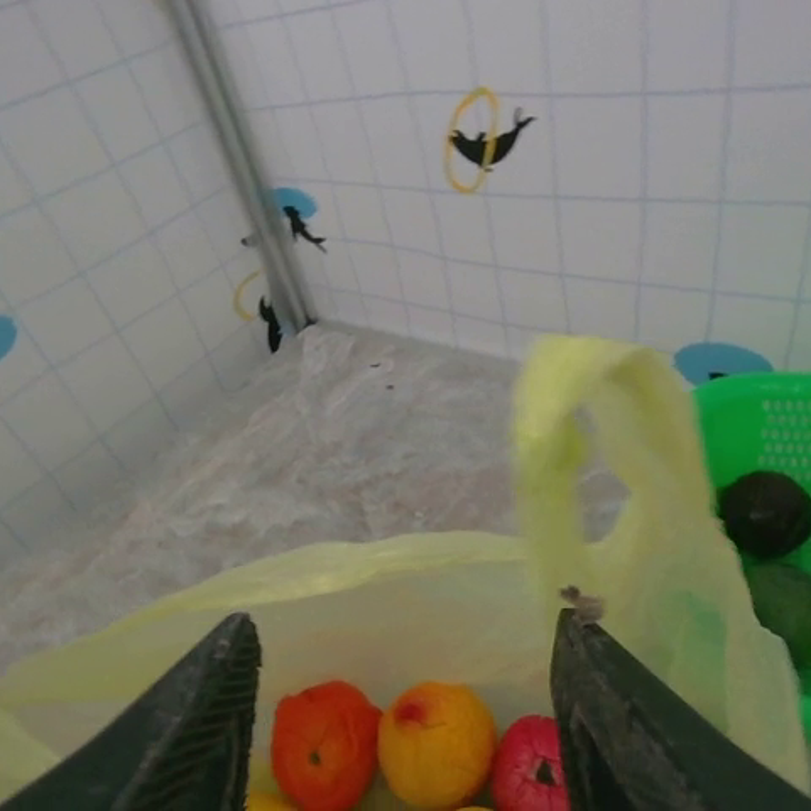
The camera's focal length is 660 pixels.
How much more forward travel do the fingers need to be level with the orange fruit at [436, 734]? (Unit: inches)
~7.3in
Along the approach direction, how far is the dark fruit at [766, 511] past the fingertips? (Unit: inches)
~11.9in
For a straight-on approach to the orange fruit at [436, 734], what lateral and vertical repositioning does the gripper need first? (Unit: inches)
right: 0.8in / down: 10.2in
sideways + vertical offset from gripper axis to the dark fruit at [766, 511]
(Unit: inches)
right: 9.8in / down: 7.3in
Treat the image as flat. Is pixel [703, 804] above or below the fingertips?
below
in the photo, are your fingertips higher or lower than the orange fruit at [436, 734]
higher
